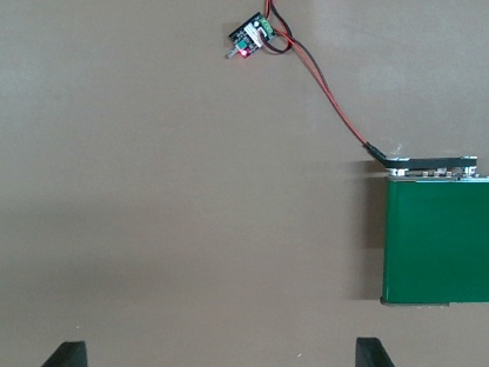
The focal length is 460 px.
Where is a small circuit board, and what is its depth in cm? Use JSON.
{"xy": [255, 32], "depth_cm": 56.3}
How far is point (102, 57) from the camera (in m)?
0.573
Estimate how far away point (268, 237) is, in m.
0.608
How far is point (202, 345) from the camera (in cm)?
62.3
